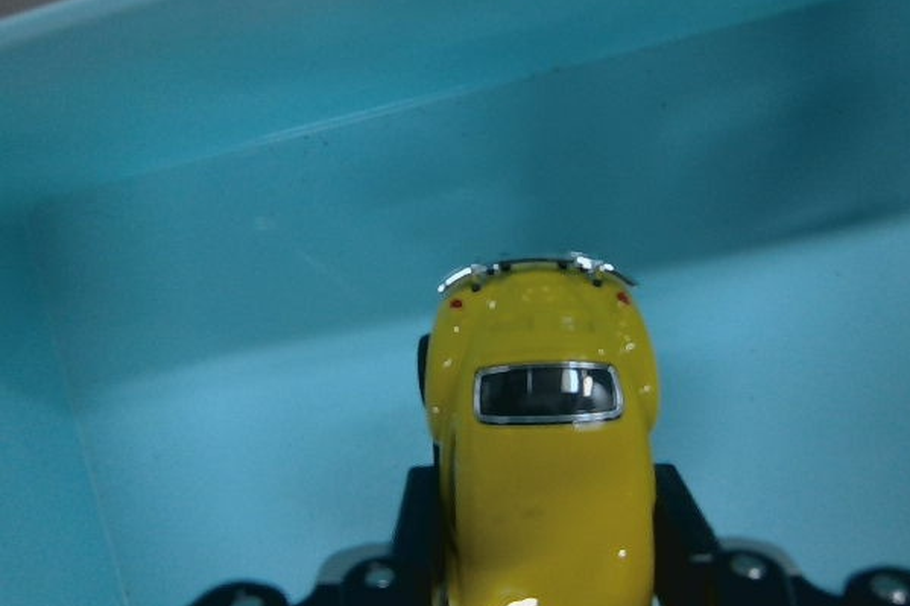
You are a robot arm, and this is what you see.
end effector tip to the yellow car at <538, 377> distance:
0.044 m
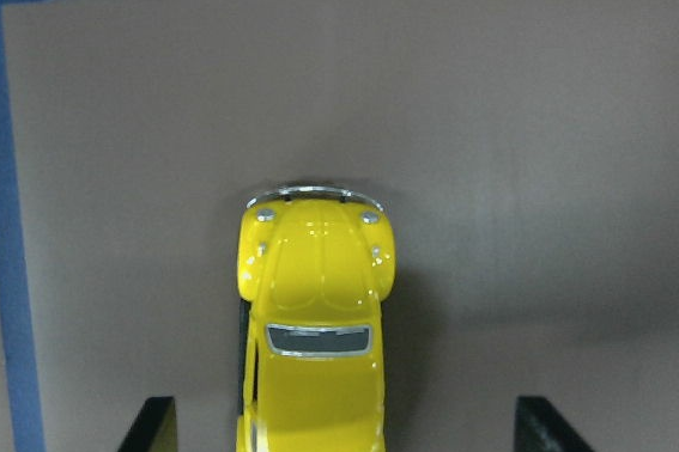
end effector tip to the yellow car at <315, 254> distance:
0.047 m
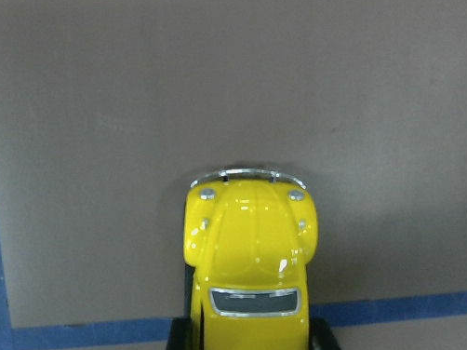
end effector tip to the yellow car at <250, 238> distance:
0.044 m
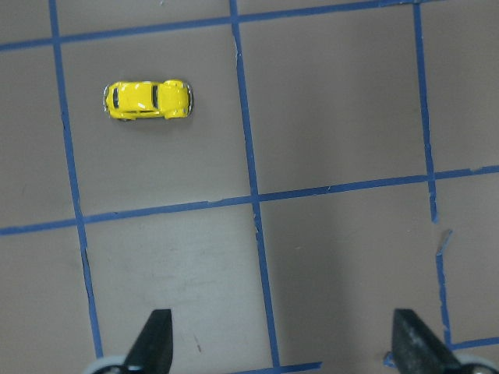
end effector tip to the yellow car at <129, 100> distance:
0.355 m
